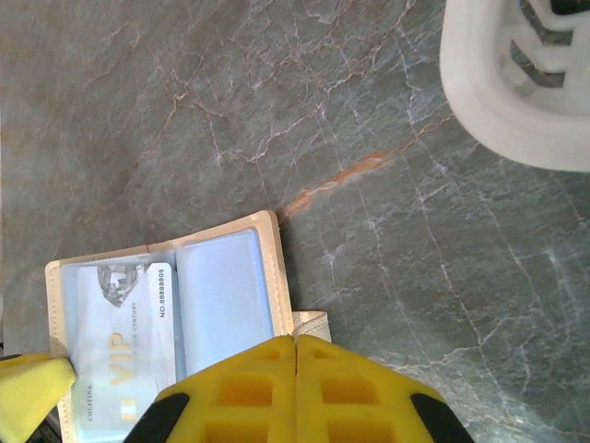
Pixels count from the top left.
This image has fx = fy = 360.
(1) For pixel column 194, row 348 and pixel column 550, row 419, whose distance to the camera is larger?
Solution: pixel column 194, row 348
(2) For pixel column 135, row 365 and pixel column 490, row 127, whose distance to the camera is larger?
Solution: pixel column 135, row 365
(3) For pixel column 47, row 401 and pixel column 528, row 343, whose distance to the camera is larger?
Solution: pixel column 47, row 401
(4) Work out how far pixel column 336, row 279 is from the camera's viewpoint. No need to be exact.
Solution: 13cm
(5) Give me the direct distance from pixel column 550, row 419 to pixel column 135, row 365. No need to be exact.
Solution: 18cm
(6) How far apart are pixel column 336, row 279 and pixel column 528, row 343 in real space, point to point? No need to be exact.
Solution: 6cm
